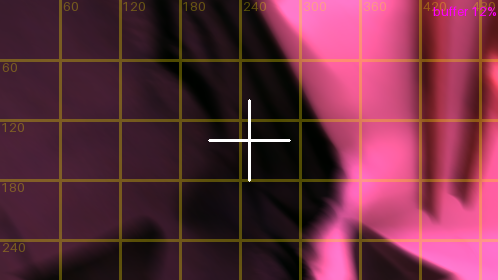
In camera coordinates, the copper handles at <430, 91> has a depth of 10cm.
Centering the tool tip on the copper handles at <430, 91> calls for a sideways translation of 6cm to the right.
